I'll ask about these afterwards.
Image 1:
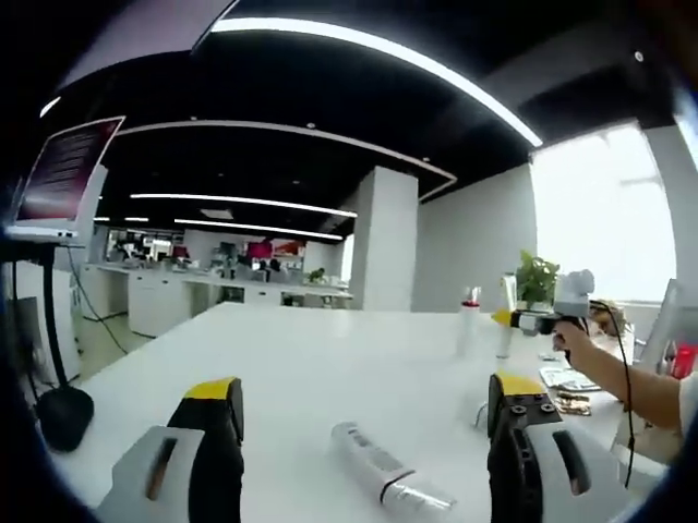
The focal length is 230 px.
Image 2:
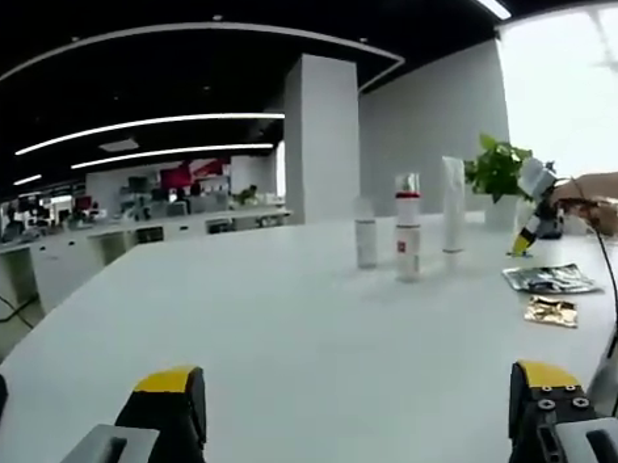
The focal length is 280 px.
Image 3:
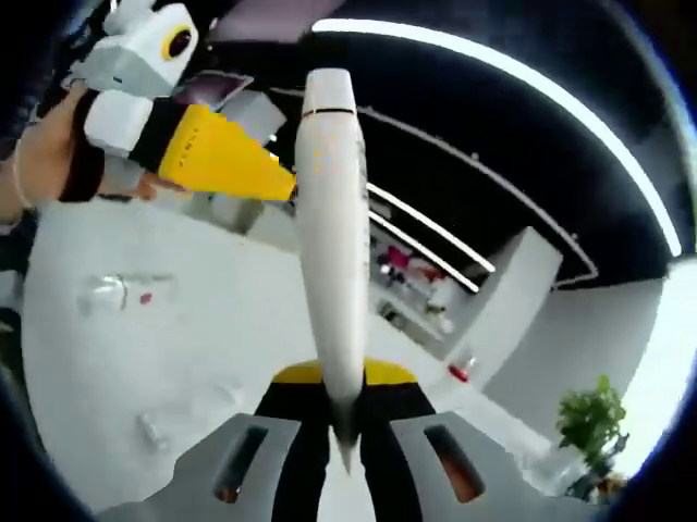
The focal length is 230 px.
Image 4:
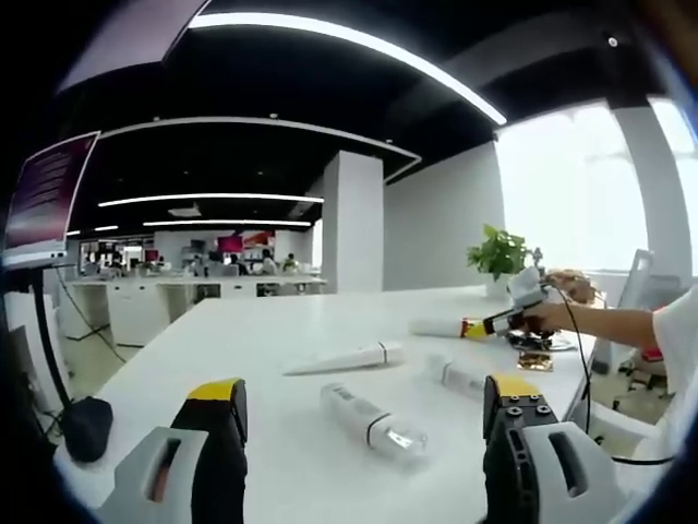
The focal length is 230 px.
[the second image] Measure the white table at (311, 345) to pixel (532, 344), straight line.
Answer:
8.1 inches
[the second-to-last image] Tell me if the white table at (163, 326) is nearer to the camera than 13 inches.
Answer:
yes
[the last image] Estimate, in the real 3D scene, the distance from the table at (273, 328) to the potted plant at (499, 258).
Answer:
40.4 inches
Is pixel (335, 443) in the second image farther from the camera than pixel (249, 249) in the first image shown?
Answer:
no
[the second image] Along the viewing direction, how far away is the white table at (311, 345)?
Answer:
9.3 inches
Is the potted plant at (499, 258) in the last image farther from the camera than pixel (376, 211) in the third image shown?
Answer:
no
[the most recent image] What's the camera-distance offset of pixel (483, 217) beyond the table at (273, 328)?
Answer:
72.4 inches
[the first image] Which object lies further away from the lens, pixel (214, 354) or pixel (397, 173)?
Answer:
pixel (397, 173)
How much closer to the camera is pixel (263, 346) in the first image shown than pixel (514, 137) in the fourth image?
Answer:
55.7 inches
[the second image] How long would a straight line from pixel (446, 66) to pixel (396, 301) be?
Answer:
124.4 inches
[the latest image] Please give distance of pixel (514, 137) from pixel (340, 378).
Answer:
115.4 inches
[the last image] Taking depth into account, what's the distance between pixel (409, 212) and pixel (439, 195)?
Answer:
24.9 inches
